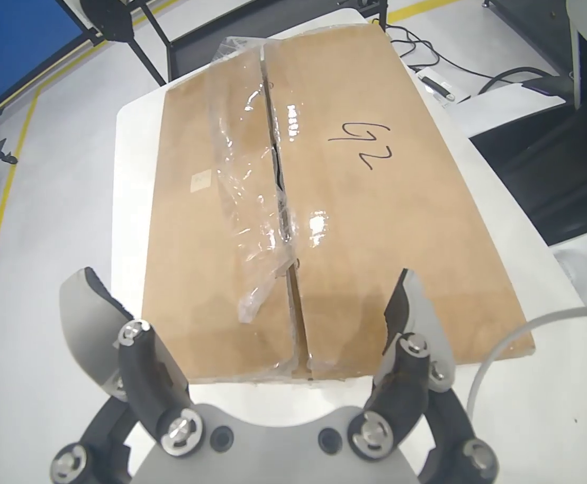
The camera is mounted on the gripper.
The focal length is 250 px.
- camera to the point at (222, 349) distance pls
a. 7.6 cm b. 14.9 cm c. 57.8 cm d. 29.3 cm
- b. 14.9 cm
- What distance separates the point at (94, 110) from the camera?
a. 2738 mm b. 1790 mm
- b. 1790 mm
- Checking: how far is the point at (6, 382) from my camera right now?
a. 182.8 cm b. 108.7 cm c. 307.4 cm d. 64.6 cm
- b. 108.7 cm
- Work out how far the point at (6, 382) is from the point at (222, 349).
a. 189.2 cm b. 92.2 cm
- a. 189.2 cm
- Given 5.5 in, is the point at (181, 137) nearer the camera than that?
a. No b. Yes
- a. No
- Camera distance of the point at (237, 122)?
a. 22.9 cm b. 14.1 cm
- a. 22.9 cm
